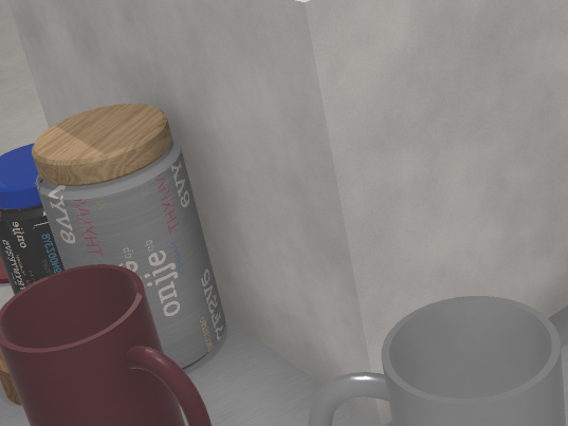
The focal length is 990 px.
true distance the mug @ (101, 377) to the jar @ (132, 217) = 10.5 centimeters
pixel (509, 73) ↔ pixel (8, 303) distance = 26.1 centimeters
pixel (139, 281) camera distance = 46.0 centimeters
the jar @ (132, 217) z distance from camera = 51.1 centimeters
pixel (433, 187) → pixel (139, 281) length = 14.4 centimeters
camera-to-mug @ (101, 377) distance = 43.3 centimeters
